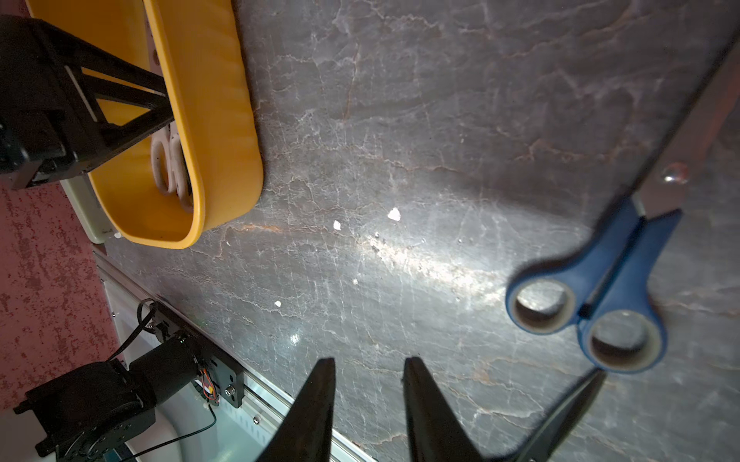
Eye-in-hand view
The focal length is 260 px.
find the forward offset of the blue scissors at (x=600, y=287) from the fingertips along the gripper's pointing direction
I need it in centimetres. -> About 3.9 cm, forward only.
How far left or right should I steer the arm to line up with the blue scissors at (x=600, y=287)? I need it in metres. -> 0.114 m to the right, roughly.
